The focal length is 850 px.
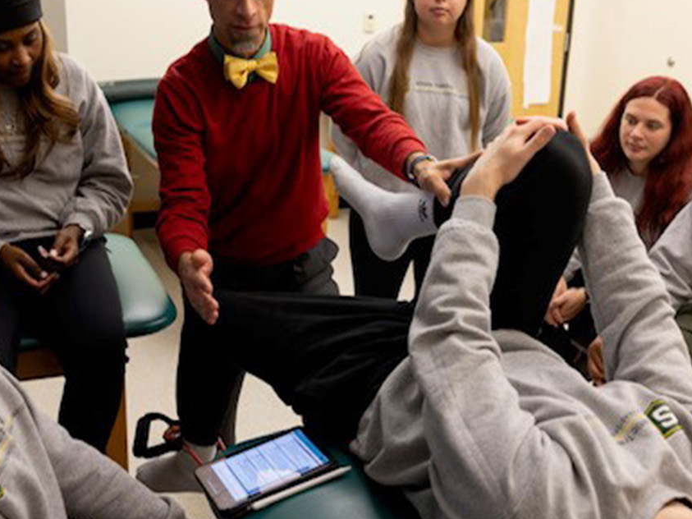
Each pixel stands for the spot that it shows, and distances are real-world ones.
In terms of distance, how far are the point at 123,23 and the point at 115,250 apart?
2375mm

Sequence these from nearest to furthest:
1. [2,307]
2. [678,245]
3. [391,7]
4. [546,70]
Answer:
[2,307], [678,245], [391,7], [546,70]

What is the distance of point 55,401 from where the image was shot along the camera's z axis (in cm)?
272

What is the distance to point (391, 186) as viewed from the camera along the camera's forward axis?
8.13ft

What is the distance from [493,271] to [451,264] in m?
0.06

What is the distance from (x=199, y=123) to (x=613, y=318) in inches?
37.1

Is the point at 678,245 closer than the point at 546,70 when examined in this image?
Yes

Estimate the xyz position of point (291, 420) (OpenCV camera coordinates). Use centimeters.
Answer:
(-17, 50, 269)

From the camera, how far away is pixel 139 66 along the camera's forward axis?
4230mm

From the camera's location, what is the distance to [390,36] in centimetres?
261

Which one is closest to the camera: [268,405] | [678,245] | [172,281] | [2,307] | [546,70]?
[2,307]

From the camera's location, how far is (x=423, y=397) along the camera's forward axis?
47.1 inches

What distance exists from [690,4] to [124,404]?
4.54 meters

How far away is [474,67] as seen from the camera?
253 centimetres

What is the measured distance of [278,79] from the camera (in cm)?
183

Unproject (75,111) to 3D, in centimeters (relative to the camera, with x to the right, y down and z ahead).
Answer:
(-61, -34, 191)

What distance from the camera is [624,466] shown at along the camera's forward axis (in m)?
1.08

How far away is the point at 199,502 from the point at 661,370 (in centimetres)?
138

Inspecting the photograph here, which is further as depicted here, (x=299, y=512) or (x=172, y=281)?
(x=172, y=281)

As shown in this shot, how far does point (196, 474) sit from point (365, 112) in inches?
35.6

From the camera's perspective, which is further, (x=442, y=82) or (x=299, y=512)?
(x=442, y=82)

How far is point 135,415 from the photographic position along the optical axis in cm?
267

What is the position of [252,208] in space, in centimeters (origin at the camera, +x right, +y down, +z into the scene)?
(-21, -12, 191)
